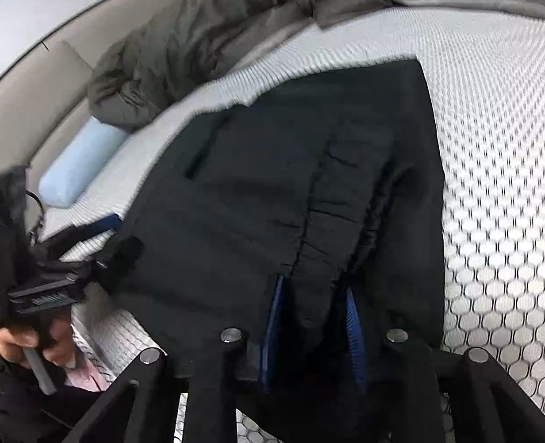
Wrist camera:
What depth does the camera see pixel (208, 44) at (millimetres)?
Roughly 568 millimetres.

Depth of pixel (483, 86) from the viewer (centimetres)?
Maybe 17.5 centimetres.

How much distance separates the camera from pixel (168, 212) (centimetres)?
It's roughly 20.0 centimetres from the lens.

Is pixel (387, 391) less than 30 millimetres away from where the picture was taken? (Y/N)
N

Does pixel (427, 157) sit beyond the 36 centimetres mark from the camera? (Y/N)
N

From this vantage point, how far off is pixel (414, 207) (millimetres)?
Its depth is about 142 millimetres.

